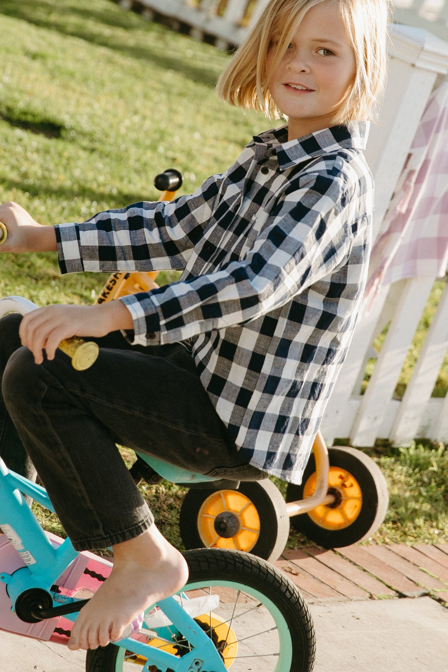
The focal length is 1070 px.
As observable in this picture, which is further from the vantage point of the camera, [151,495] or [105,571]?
[151,495]

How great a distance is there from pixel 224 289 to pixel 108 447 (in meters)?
0.42

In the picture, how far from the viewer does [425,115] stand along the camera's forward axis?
3963mm

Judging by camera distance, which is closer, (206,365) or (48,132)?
(206,365)

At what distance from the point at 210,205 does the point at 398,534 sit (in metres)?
1.93

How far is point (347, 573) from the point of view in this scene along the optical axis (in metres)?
3.59

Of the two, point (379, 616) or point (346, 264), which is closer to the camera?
point (346, 264)

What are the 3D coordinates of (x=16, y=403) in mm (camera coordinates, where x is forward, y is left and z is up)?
(2152, 417, -135)

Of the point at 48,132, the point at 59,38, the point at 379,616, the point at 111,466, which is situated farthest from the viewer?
the point at 59,38

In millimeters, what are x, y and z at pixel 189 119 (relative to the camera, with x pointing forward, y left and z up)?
(7720, 248, 1557)

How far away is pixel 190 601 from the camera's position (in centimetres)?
241

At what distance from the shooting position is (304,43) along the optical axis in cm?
229

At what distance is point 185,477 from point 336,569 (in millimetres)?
1394

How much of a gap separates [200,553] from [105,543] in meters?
0.27

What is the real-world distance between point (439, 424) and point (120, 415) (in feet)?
9.25

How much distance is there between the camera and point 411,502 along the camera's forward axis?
4224mm

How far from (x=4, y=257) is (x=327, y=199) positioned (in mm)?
2942

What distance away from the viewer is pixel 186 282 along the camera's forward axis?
209cm

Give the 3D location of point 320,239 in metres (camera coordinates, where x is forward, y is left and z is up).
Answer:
(2.14, -0.19, 0.19)

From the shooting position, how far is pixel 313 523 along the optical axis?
372 cm

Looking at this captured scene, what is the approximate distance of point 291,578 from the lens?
343cm

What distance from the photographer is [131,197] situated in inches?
237

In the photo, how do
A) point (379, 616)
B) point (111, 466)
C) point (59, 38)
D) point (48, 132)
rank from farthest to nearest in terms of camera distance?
point (59, 38) > point (48, 132) > point (379, 616) > point (111, 466)
